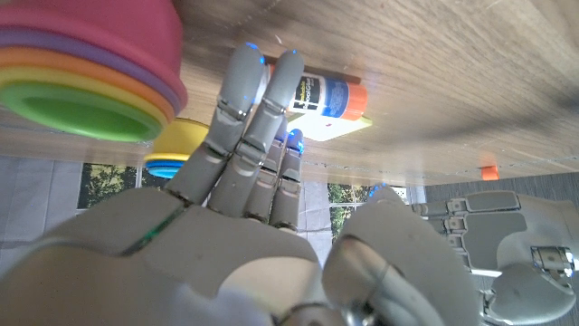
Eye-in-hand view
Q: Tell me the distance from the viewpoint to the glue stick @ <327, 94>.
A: About 14.9cm.
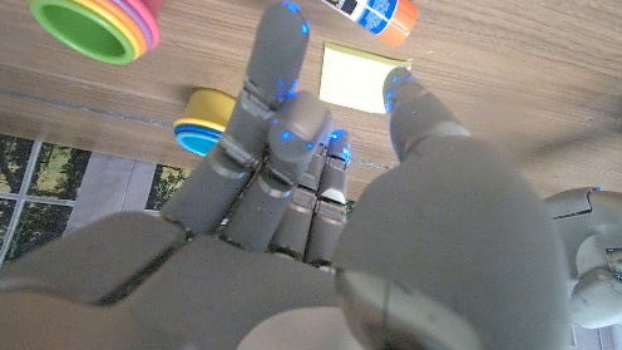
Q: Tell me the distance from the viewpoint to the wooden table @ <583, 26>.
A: About 17.3cm.
